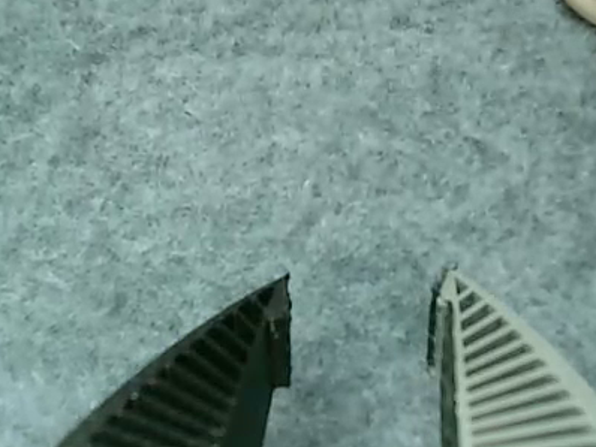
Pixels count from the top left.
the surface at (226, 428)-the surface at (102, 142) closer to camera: the surface at (226, 428)
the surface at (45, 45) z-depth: 6 inches
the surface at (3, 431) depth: 5 inches
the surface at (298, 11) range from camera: 5 inches
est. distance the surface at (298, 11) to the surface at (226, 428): 3 inches
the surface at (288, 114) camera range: 5 inches
